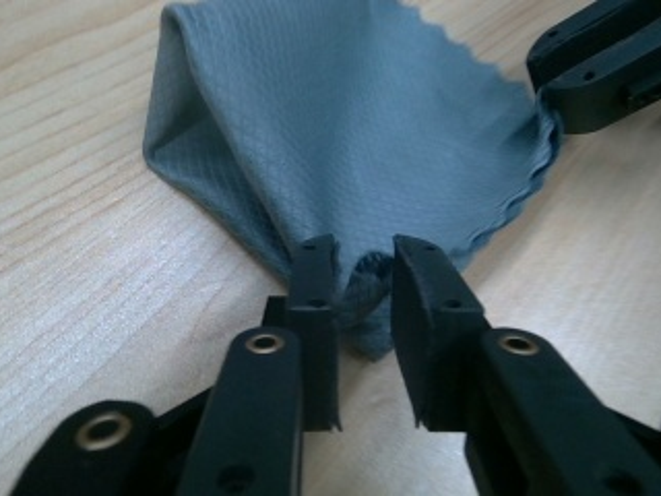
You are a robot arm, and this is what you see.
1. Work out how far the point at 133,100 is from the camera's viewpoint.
14.6 cm
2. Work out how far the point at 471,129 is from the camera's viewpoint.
16.1 cm
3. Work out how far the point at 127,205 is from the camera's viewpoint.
12.9 cm
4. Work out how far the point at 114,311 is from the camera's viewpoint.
11.5 cm
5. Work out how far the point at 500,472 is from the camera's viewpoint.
6.2 cm
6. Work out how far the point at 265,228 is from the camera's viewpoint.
11.5 cm
